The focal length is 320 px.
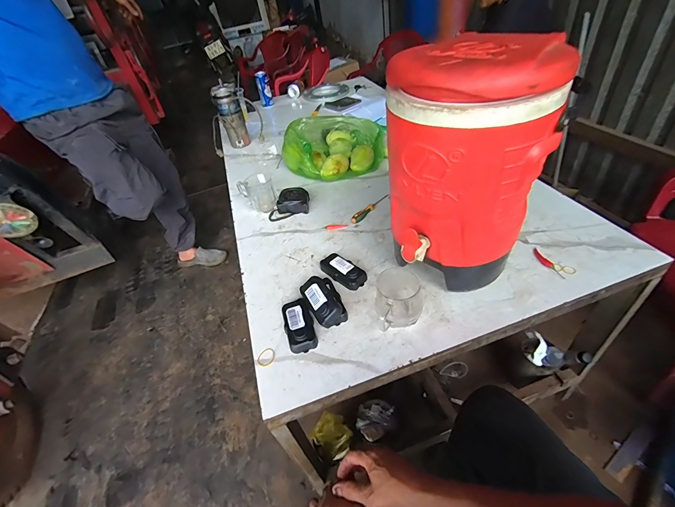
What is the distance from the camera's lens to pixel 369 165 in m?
0.962

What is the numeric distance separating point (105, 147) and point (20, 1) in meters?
0.406

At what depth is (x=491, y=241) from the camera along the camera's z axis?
52.0cm

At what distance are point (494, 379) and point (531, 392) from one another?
176 mm

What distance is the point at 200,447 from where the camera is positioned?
102.2cm

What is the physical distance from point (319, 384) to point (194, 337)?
1.004m

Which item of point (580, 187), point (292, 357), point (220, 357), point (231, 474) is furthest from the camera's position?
point (580, 187)

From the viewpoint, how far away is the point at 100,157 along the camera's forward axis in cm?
102.9

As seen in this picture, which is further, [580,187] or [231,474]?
[580,187]

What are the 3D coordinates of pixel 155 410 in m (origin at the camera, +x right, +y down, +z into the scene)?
(-0.641, 0.551, 1.134)

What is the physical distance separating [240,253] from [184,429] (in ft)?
2.323

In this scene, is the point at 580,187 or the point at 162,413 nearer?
the point at 162,413

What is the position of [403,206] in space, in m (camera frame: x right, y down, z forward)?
(0.112, -0.079, 0.546)

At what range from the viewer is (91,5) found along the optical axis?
138.5cm

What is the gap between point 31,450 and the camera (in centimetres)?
102.3

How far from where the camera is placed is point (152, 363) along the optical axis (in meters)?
1.276

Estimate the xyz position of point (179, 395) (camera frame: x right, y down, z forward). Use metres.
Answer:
(-0.572, 0.512, 1.166)

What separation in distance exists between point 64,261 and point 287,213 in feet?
3.307

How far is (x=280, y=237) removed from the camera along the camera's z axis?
31.74 inches

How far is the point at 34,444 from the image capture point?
1.037 meters

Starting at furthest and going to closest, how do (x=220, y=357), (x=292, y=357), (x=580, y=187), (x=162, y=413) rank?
1. (x=580, y=187)
2. (x=220, y=357)
3. (x=162, y=413)
4. (x=292, y=357)

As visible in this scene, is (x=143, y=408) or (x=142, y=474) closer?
(x=142, y=474)

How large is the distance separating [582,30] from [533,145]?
146.5 cm
